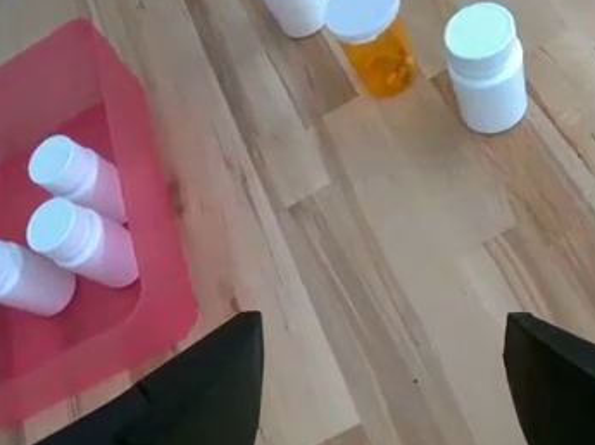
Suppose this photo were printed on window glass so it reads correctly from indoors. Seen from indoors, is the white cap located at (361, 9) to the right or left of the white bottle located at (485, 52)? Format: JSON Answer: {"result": "left"}
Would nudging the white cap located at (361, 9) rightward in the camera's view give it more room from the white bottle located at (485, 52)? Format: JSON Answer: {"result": "no"}
